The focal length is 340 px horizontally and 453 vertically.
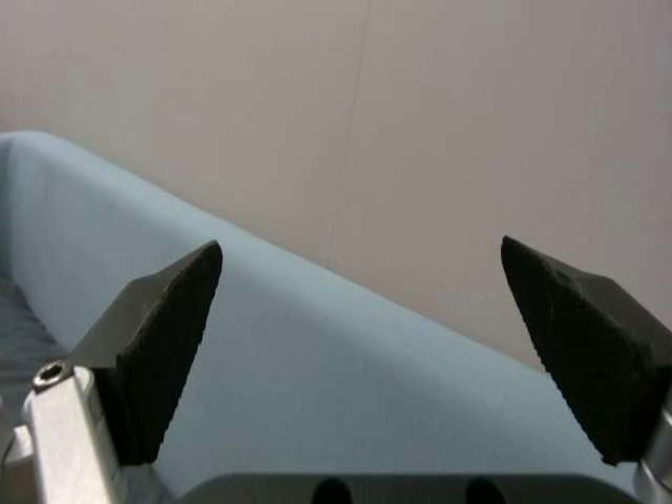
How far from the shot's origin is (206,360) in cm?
60.3

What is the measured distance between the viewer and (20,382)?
0.701 metres

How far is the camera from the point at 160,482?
2.149 ft

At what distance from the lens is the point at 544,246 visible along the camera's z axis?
0.466 m

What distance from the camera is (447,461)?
0.372 metres
